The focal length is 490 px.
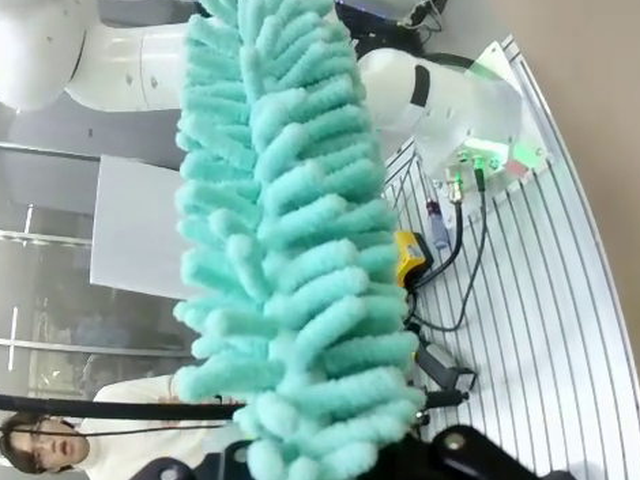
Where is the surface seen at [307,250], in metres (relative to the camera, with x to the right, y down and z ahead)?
(-0.003, 0.002, 0.108)

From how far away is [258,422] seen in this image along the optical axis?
0.098 metres

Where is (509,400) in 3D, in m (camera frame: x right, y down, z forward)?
(0.283, 0.236, 0.663)

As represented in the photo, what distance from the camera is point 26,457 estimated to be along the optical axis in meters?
1.171

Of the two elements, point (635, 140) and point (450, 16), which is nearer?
point (635, 140)

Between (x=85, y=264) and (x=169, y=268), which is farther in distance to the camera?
(x=85, y=264)

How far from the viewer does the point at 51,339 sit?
2180 millimetres

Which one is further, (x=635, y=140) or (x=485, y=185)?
(x=485, y=185)

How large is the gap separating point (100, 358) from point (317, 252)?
2.507 m

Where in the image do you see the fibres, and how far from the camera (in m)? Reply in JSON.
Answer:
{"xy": [302, 316], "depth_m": 0.105}

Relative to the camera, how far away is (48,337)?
85.79 inches

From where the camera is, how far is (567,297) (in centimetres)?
59.8

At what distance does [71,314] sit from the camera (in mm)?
2294

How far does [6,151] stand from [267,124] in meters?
3.113

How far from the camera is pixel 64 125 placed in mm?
2837

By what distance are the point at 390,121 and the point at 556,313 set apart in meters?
0.343

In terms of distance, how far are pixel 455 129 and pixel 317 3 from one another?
571 mm

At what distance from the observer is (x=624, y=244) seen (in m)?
0.390
